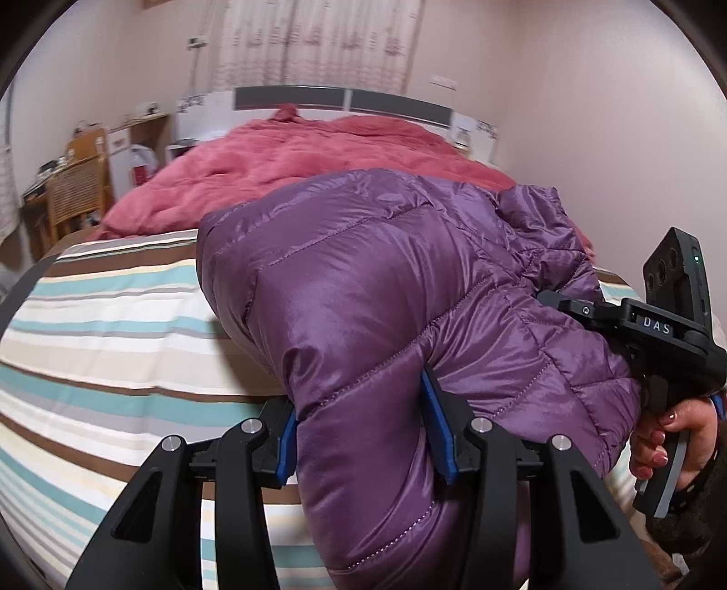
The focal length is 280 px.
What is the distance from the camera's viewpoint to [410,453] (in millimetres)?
98

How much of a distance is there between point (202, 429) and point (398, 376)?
18.6 cm

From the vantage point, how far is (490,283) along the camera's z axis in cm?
15.5

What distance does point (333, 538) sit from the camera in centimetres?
7.8

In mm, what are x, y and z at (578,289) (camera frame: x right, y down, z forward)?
(176, -13, 179)

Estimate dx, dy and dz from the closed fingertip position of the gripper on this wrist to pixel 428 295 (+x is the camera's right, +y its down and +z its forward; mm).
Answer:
(32, -40, 5)

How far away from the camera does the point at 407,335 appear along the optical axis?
0.12 m

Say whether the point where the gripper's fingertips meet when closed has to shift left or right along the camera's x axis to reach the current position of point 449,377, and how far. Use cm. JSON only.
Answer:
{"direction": "right", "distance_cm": 4.0}

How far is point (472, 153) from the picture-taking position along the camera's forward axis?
2185mm

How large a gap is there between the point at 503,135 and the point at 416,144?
45.59 inches

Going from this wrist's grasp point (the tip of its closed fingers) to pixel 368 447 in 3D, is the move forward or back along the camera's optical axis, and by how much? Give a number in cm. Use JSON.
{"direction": "back", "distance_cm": 3.7}

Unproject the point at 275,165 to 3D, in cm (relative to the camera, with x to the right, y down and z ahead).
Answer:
(-25.7, -41.0, 71.8)

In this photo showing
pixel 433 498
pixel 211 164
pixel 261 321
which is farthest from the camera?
pixel 211 164

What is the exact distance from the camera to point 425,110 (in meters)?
1.92

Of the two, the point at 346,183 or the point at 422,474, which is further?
the point at 346,183

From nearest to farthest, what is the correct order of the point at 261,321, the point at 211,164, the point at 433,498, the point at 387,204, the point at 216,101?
the point at 433,498 < the point at 261,321 < the point at 387,204 < the point at 211,164 < the point at 216,101

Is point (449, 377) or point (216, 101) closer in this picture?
point (449, 377)

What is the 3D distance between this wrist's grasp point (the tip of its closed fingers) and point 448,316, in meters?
0.05

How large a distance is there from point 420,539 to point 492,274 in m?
0.15

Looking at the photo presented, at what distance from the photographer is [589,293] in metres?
0.17

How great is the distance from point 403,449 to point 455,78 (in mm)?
2826

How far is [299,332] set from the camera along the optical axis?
108 mm

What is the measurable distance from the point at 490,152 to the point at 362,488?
2.89m

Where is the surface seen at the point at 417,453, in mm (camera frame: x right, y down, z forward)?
(21, 57, 96)

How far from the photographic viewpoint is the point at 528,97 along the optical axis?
157.4 centimetres

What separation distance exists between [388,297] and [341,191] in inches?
3.89

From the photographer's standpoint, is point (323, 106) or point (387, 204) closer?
point (387, 204)
